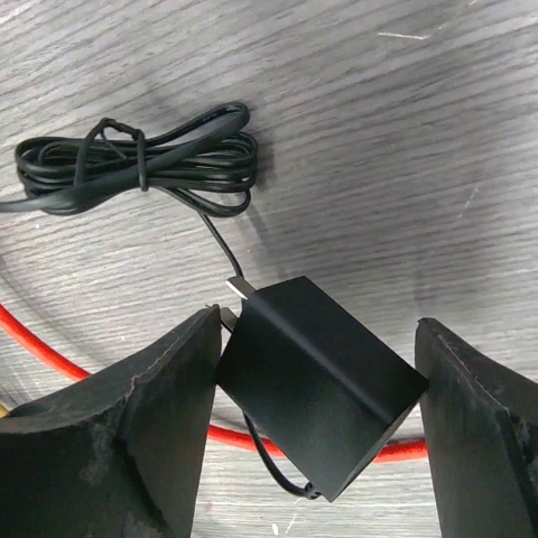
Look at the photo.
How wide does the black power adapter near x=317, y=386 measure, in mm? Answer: That'd be about 47 mm.
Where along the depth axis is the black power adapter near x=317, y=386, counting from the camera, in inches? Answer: Estimated at 4.6 in.
